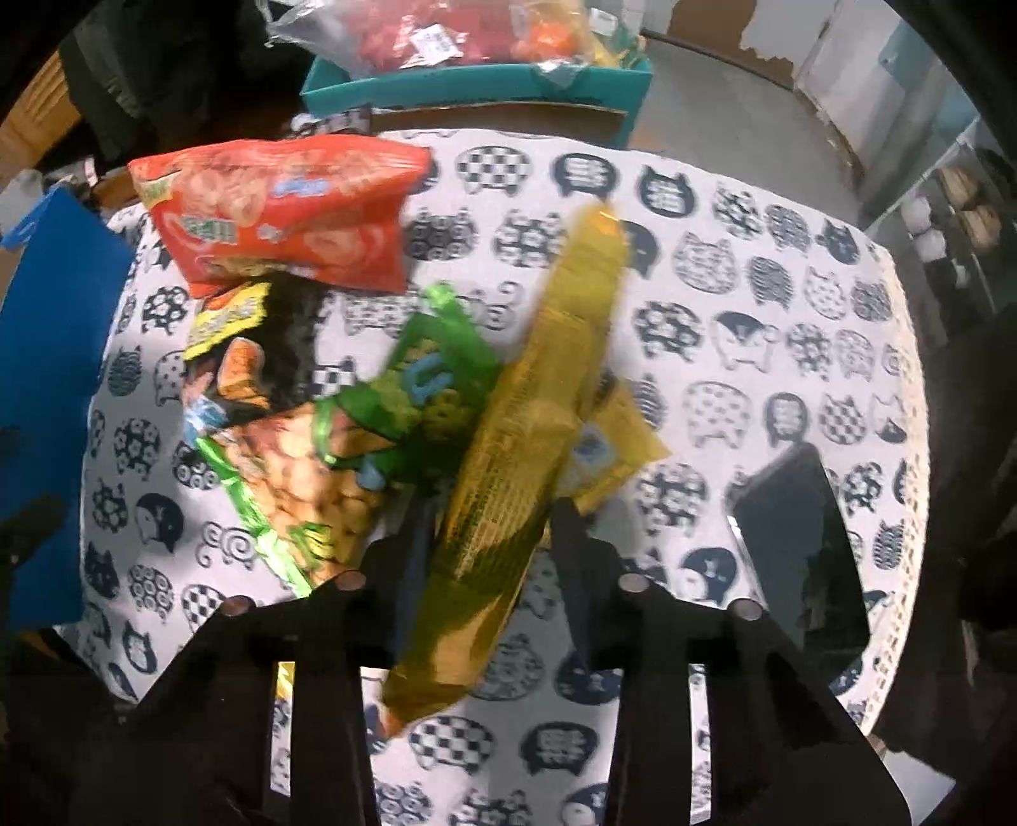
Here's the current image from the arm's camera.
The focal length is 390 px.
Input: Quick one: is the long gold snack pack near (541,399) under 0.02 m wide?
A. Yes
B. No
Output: B.
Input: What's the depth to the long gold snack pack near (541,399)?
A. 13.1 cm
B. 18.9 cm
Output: A.
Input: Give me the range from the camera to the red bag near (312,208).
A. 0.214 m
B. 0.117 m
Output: B.
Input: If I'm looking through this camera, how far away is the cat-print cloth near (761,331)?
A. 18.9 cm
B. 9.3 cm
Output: A.
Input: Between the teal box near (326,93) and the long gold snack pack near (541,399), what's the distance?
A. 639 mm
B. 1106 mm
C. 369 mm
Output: C.
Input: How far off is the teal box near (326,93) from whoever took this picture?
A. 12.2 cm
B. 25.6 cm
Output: B.
